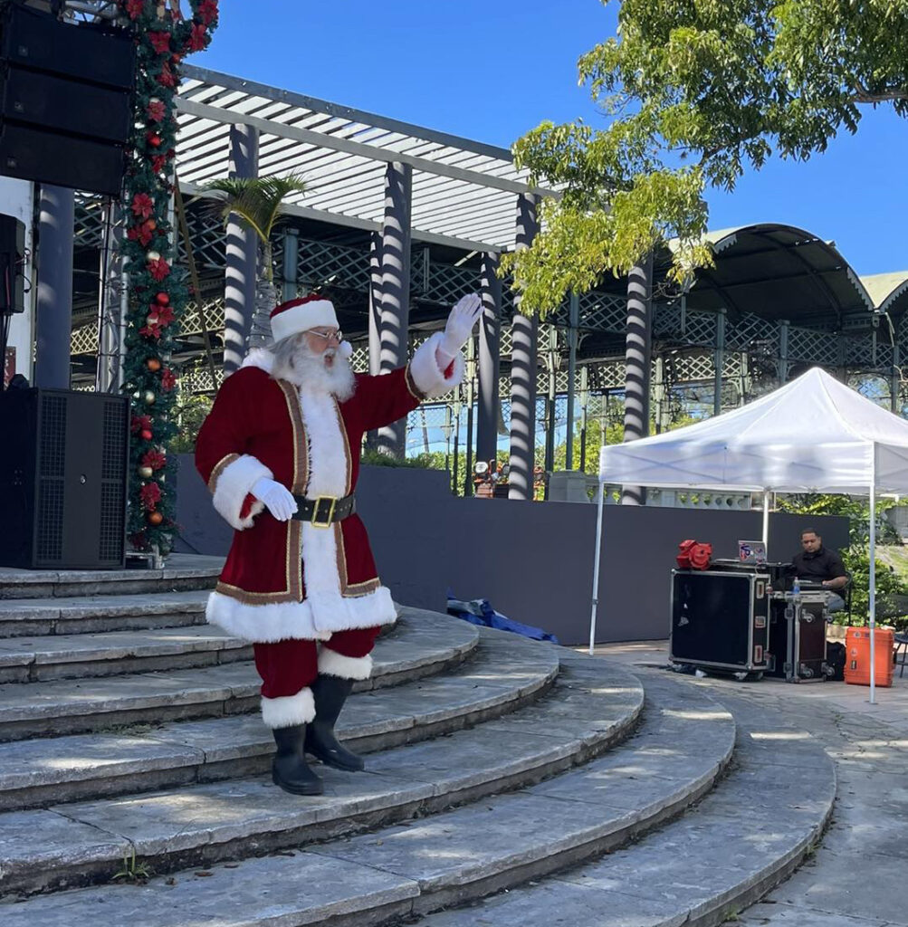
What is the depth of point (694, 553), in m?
11.008
